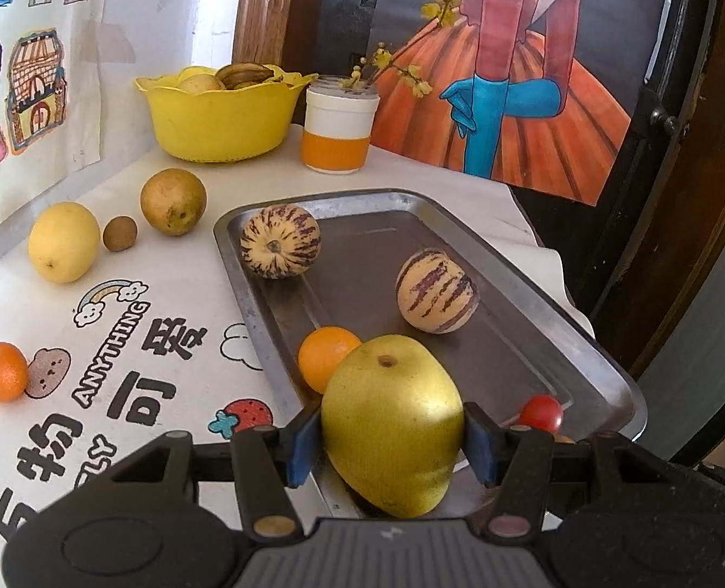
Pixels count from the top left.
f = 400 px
Along the camera's viewing axis, point <217, 143> is 38.0 centimeters out.
Point <531, 105> sits 68.4 centimeters from the camera.
In this image, the depth of the metal tray at <605, 372> is roughly 21.5 centimeters.
Between point <638, 234> and point <270, 278>, the one that lies farther from the camera is point <638, 234>.
From the look of it, point <704, 447> is 47.6 centimeters from the camera.
From the look of it, point <489, 450> is 9.7 centimeters from the camera.
